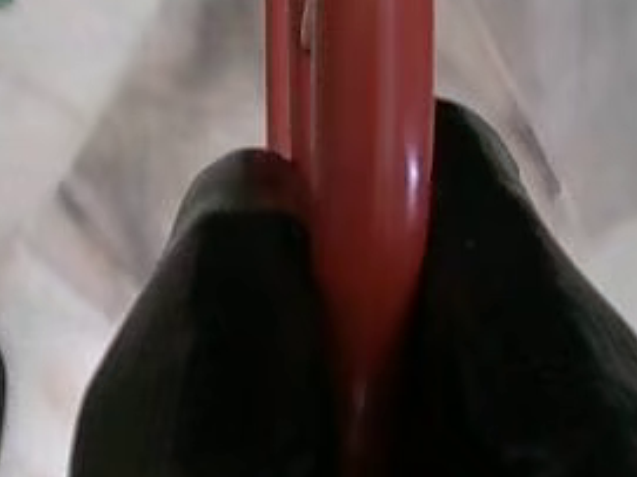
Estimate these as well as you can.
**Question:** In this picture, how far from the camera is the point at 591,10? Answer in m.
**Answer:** 0.747 metres

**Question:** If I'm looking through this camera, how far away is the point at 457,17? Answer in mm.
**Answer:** 718 millimetres

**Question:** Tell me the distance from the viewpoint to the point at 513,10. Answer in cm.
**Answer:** 73.0 centimetres

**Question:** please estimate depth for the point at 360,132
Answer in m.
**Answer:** 0.066 metres

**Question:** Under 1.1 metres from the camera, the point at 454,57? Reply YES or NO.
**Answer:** YES

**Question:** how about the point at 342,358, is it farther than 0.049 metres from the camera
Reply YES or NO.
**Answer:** YES

